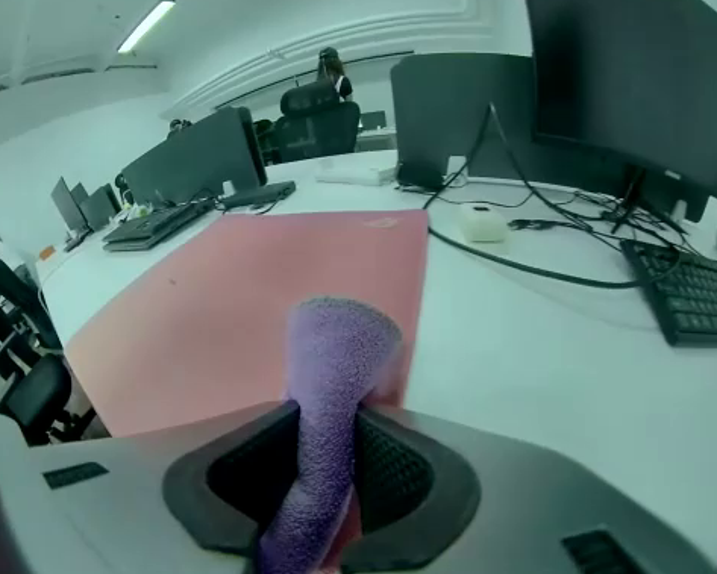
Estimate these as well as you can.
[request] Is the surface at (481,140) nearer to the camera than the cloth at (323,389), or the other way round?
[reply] the cloth at (323,389)
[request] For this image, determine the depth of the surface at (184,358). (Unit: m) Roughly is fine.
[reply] approx. 0.16 m
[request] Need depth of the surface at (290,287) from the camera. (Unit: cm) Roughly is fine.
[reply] approx. 23 cm
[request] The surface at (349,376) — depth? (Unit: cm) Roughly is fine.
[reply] approx. 10 cm
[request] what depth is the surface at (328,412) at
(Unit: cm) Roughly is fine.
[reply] approx. 9 cm
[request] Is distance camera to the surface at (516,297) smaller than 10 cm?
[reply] no
